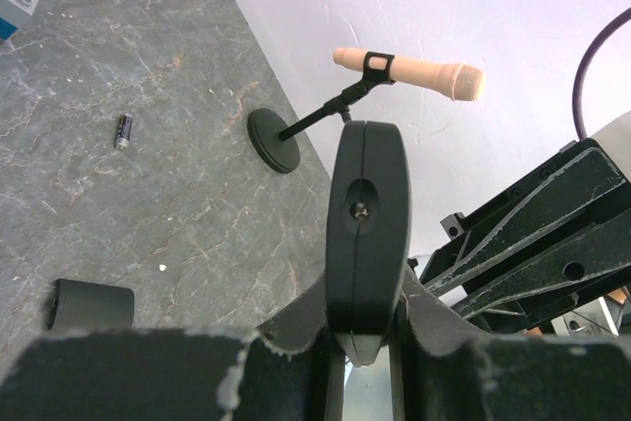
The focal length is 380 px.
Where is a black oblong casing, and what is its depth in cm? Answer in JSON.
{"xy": [368, 243], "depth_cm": 7.0}
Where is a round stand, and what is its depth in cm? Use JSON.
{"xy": [278, 153], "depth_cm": 61.3}
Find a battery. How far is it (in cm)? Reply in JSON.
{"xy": [125, 120], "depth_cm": 37.7}
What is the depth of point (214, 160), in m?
0.49
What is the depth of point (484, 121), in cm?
75.8
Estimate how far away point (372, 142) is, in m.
0.07
